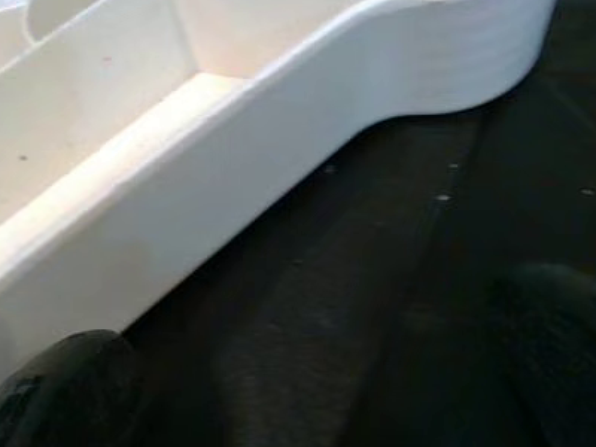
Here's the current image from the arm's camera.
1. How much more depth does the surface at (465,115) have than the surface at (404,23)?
0.024 m
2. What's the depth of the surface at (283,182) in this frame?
0.127 m
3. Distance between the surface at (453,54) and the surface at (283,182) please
0.044 m
